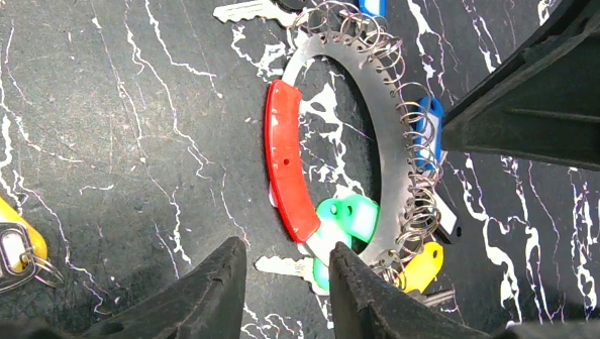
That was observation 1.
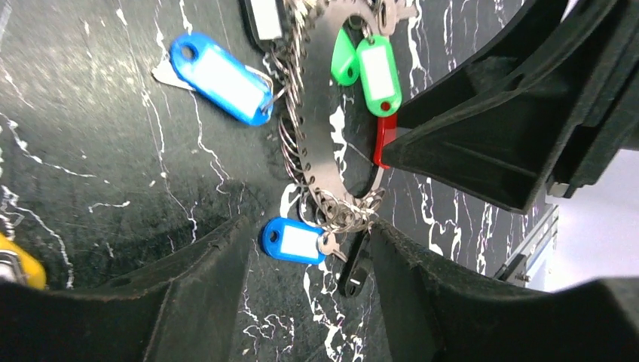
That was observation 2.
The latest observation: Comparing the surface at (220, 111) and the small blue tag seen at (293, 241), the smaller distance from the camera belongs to the surface at (220, 111).
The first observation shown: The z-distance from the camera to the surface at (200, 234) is 19.5 cm.
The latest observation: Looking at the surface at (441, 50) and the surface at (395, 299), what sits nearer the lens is the surface at (395, 299).
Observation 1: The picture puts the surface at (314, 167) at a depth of 23.2 cm.
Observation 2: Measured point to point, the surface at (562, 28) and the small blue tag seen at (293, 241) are 15.0 cm apart.
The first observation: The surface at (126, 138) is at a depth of 18.3 cm.
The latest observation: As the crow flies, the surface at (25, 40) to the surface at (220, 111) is 6.7 cm.
